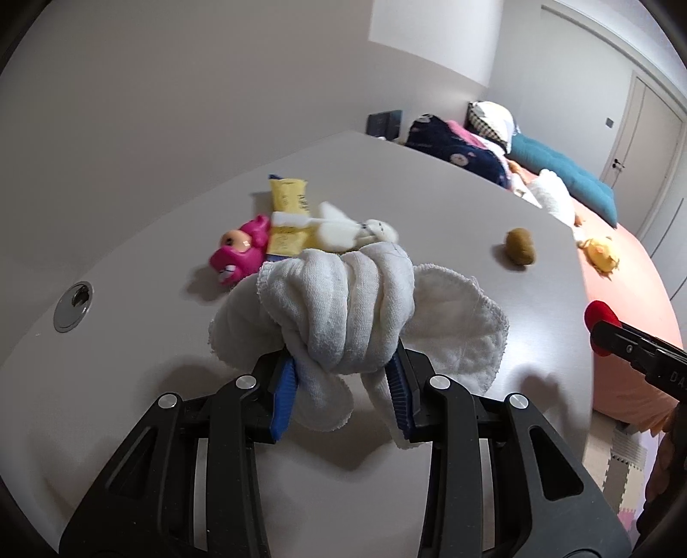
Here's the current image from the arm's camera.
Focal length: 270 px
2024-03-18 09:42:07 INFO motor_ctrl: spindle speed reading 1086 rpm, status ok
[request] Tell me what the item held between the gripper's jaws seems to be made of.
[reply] It seems to be made of soft, fluffy white fabric, like terry cloth.
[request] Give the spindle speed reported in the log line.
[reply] 1086 rpm
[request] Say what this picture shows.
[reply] A black gripper pinches a bunched-up white cloth above a grey tabletop with a few small items on it, in a room with a bed.
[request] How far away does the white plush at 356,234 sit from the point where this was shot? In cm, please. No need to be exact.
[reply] The white plush at 356,234 appears at a camera distance of 23 cm.
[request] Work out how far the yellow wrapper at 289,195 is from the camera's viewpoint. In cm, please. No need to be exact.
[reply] The estimated depth of the yellow wrapper at 289,195 from the camera is 26 cm.
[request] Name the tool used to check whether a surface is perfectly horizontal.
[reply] A spirit level
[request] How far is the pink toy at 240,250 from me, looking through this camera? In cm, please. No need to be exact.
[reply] In this image, the depth of the pink toy at 240,250 is roughly 19 cm.
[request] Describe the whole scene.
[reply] A smooth grey table runs alongside a plain wall, with a pink toy, a yellow packet, something white and a small brown object resting on it. In front, a two-jawed black gripper holds a crumpled white cloth. Beyond the table are a bed with peach bedding, a blue cushion and soft toys, and a closed pale door.
